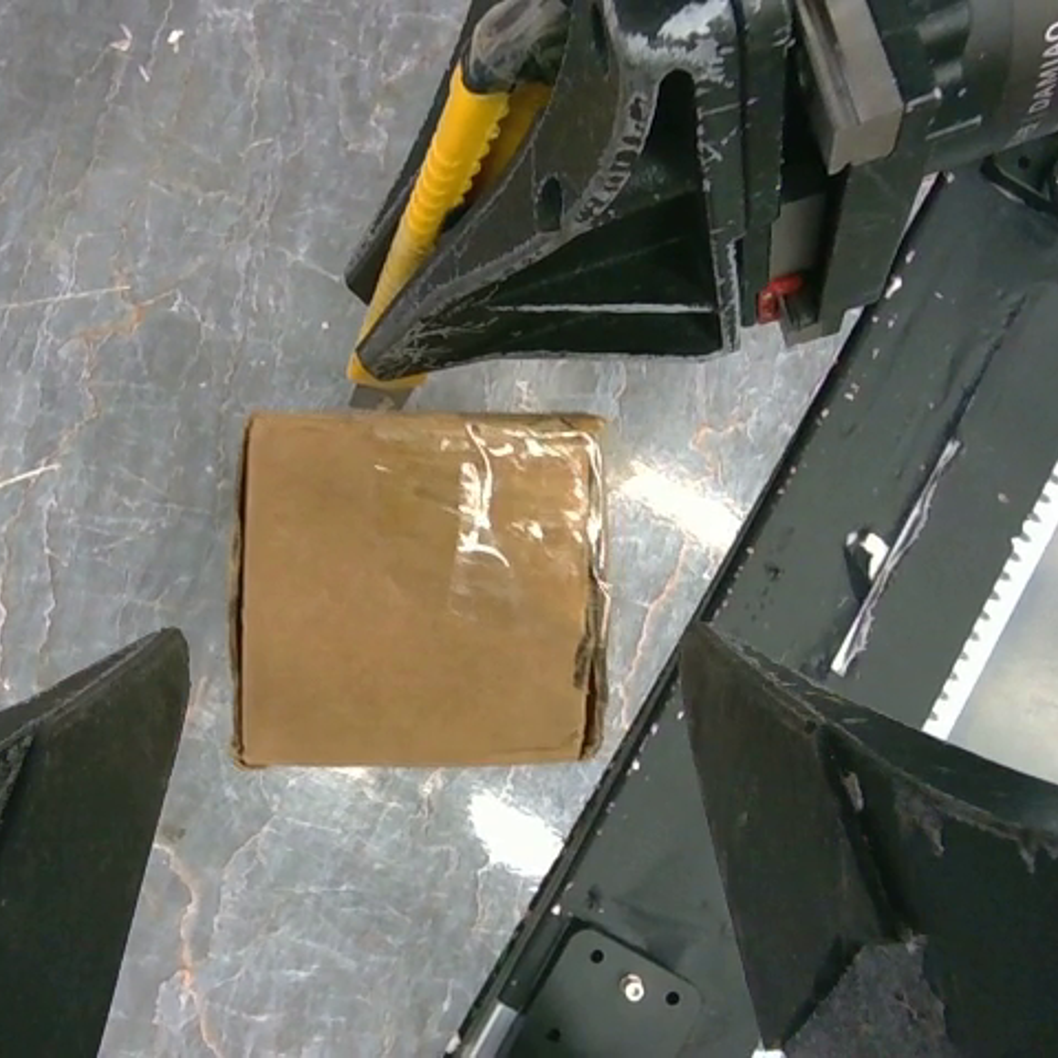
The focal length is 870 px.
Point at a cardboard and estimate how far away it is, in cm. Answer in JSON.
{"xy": [419, 556], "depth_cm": 17.1}
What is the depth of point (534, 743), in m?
0.172
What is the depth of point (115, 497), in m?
0.396
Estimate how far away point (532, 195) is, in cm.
13.4
